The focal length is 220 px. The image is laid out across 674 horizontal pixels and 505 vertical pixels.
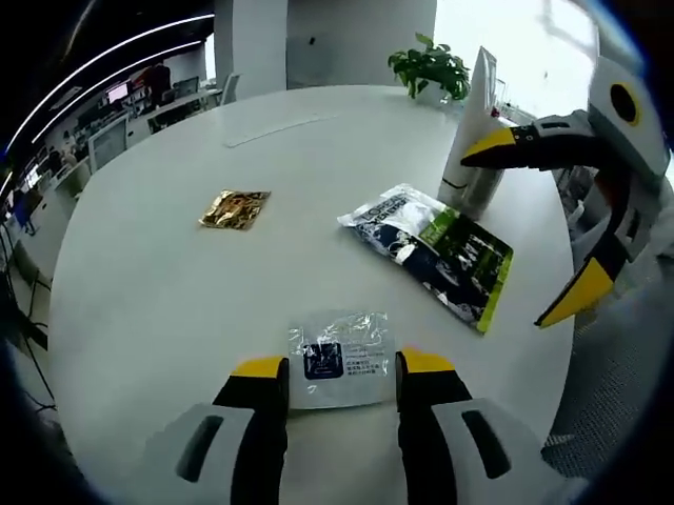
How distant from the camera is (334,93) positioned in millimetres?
763

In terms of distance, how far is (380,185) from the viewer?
0.260 metres

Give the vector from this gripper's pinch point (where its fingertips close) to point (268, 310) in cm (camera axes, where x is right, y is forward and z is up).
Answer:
(-4.9, 2.3, 0.9)

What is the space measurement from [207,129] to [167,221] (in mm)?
395

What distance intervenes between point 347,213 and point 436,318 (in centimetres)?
13.0

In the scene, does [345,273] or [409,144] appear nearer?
[345,273]

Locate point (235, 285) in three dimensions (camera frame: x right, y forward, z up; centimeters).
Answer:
(-8.3, 15.9, -2.6)

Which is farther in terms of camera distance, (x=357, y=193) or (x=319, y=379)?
(x=357, y=193)

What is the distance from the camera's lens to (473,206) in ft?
0.712

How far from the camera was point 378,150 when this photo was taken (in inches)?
13.14

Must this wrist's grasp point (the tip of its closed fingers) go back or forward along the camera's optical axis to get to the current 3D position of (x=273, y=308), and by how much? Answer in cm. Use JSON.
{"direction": "forward", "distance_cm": 2.5}

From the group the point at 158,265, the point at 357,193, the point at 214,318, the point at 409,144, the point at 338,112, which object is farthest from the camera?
the point at 338,112

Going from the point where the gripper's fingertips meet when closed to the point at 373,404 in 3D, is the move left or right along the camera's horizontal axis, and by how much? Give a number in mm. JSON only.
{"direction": "right", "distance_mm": 21}

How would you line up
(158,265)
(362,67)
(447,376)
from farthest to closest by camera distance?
(362,67) > (158,265) > (447,376)

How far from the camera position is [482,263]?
0.596 feet

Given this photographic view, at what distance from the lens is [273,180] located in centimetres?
25.9

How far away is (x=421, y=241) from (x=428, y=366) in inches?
5.17

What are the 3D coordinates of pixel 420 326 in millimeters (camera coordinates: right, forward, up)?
(56, 144, -52)

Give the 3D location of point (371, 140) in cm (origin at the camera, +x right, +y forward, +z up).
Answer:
(5.3, 36.6, 20.3)

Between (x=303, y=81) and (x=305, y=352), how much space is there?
12.077 feet

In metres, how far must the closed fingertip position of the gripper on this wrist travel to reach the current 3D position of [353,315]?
0.023

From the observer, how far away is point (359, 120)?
45.6 centimetres

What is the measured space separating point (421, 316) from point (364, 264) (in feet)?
0.201

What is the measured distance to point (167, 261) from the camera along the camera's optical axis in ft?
0.552

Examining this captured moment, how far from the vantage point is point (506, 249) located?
19.4 centimetres

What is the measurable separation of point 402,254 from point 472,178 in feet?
0.397

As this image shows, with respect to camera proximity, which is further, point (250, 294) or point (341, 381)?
point (250, 294)
